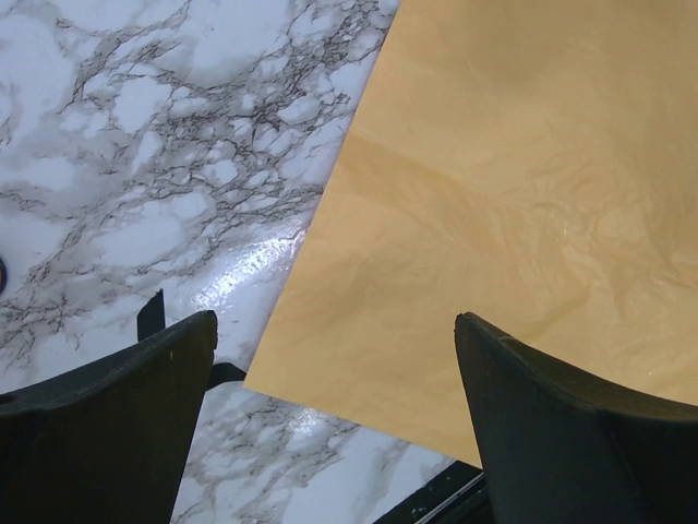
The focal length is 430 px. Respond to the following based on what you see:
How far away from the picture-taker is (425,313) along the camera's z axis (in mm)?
406

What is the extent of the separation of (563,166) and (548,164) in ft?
0.053

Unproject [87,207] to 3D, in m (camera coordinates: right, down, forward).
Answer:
(-0.241, -0.054, 0.386)

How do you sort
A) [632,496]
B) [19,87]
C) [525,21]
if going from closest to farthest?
[632,496] < [19,87] < [525,21]

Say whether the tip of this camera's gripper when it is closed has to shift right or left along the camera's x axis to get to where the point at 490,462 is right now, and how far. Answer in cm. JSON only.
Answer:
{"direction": "right", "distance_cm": 4.4}

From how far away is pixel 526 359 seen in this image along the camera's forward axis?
0.098m

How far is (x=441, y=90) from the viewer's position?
1.328 feet

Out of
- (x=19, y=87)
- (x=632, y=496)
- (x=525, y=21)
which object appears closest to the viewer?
(x=632, y=496)

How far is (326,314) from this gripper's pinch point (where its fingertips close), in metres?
0.243

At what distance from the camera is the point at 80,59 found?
1.255 feet

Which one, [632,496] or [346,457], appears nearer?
[632,496]

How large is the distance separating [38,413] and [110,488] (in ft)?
0.096

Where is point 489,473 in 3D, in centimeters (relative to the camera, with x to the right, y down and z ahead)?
(3.7, 5.5, 11.4)

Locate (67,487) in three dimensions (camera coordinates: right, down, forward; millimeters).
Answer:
(-49, 38, 73)

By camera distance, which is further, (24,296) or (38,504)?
(24,296)

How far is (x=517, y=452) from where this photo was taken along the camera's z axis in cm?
9.6

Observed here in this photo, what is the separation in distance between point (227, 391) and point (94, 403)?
34.0 centimetres

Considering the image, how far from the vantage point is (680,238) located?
43.4 centimetres

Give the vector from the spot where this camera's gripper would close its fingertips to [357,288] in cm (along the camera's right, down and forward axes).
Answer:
(1.1, 0.1, 24.3)

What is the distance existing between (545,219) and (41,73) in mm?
489

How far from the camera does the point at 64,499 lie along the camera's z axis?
0.072 meters

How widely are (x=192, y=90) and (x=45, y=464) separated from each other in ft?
1.284

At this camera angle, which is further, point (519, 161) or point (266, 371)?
point (519, 161)

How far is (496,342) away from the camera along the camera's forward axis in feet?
0.364

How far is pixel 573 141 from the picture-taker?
42.2cm

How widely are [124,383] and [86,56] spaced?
41.2cm

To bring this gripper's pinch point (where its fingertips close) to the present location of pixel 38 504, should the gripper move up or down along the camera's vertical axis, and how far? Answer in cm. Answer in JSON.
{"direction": "down", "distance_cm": 2.0}
